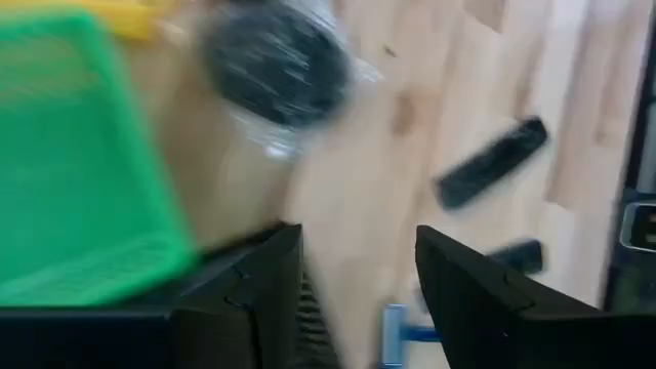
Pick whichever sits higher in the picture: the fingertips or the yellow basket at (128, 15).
the yellow basket at (128, 15)
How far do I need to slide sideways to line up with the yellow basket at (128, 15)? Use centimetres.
left 11.5 centimetres
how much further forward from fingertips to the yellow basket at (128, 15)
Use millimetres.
94 millimetres
